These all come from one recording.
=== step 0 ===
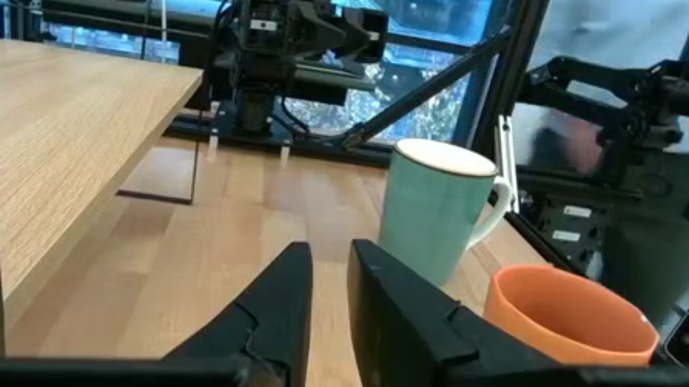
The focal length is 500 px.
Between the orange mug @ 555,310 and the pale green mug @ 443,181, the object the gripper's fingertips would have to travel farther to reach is the pale green mug.
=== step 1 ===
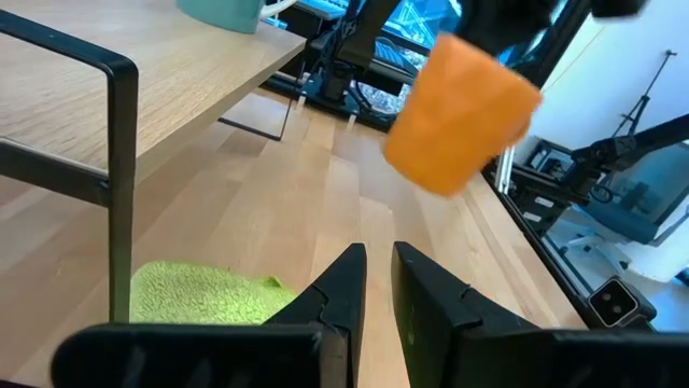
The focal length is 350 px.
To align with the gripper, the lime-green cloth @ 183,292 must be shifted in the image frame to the right.
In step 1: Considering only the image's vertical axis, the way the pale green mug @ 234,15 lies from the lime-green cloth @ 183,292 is up.
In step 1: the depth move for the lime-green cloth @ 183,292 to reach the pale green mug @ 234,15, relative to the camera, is farther
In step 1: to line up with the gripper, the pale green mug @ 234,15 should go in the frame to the right.
